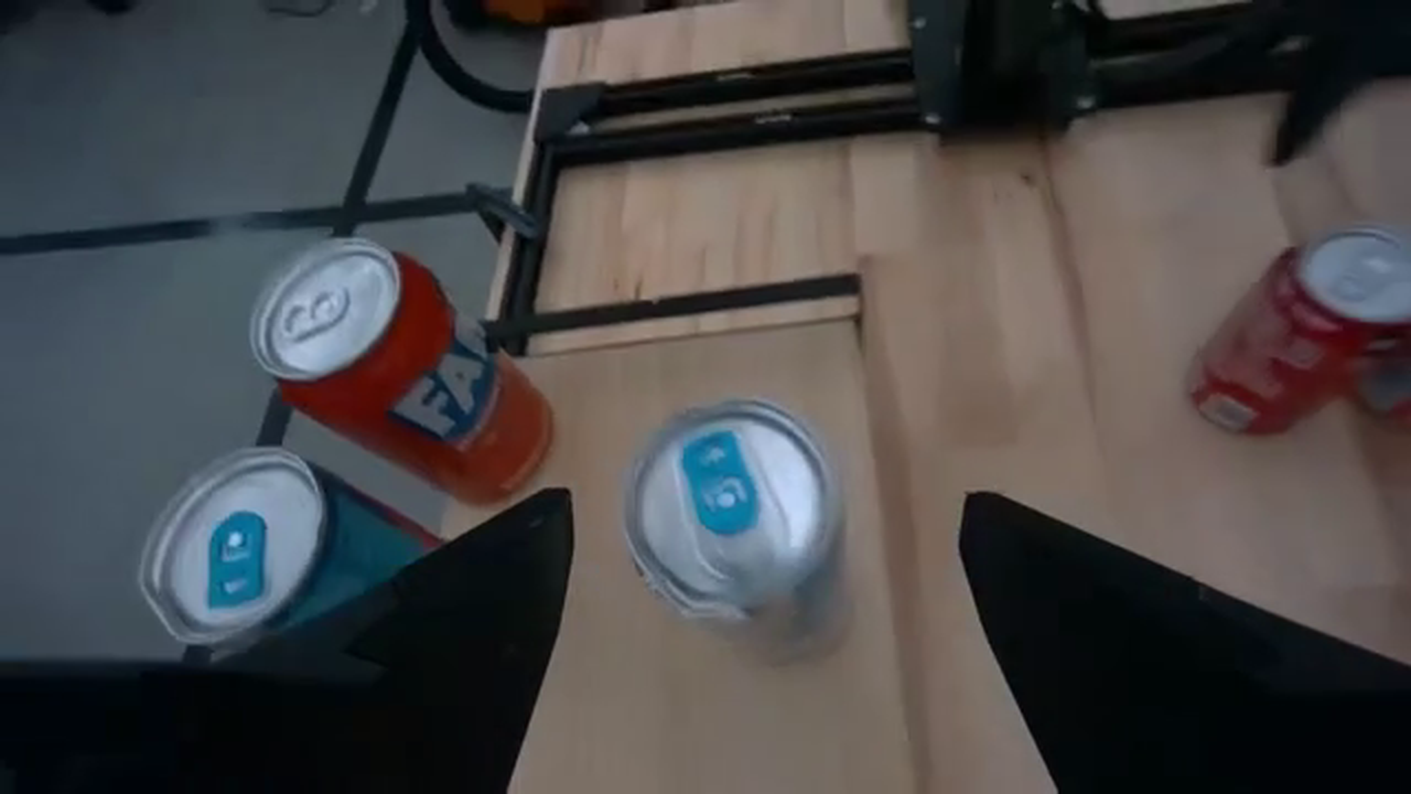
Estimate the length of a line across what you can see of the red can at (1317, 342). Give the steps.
Real size ≈ 6.3 cm
Edges: (1260, 280), (1352, 381)
Size in pixels = √((1352 − 1260)² + (381 − 280)²) = 137 px
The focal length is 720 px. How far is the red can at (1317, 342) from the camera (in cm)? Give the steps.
Depth = focal length × real size ÷ size in pixels = 720 × 6.3 ÷ 137 = 33.1 cm
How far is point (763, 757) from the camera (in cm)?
25.8
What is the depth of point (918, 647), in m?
0.399
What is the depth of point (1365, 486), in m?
0.391
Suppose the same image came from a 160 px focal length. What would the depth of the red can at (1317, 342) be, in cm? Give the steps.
Depth = focal length × real size ÷ size in pixels = 160 × 6.3 ÷ 137 = 7.4 cm
